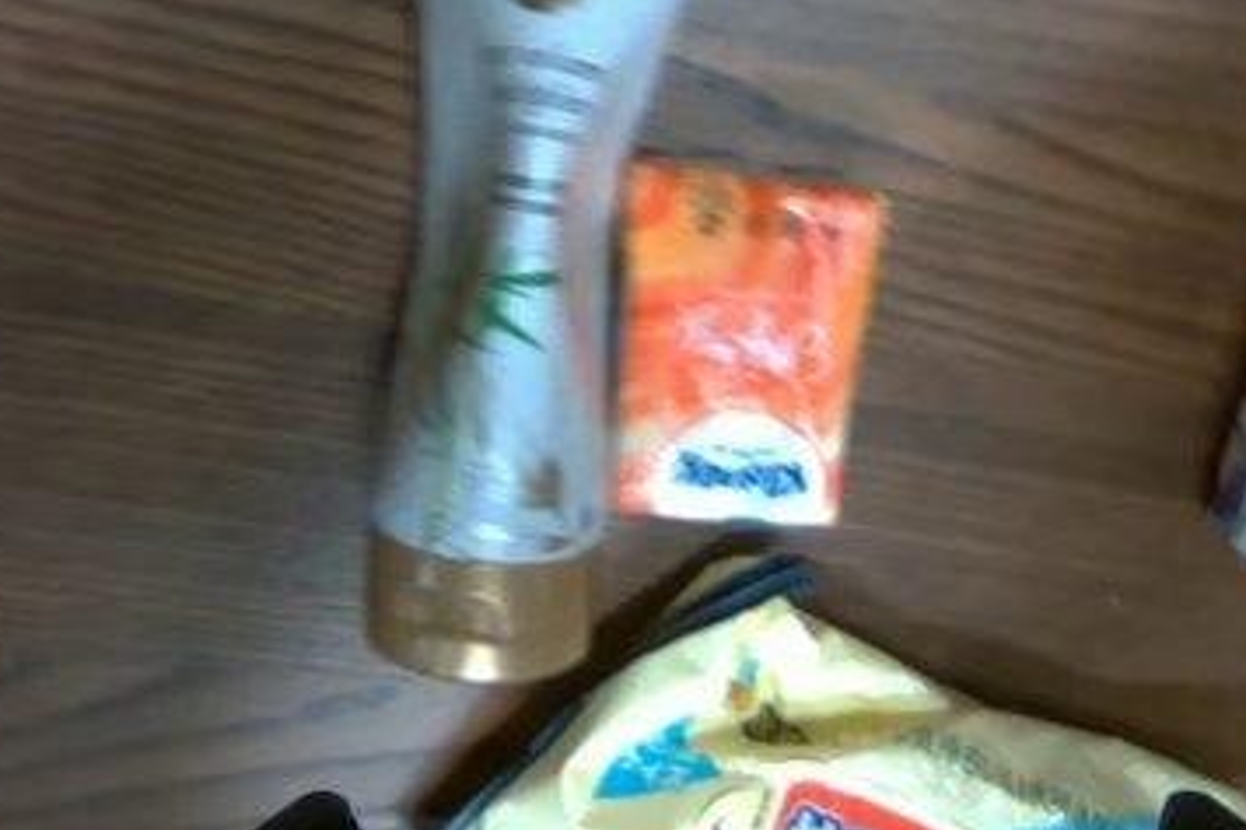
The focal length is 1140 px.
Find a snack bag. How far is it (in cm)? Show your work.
Position in the image: (750, 253)
Edge pixels: (721, 519), (758, 181)
Size in pixels = sqrt((758 - 721)^2 + (519 - 181)^2) = 340 px
Actual size ≈ 7.2 cm
Depth = focal length * actual size / size in pixels = 1140 * 7.2 / 340 = 24.1 cm
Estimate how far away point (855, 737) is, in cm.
28.3
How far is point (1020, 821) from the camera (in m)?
0.29
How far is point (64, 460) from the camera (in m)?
0.25
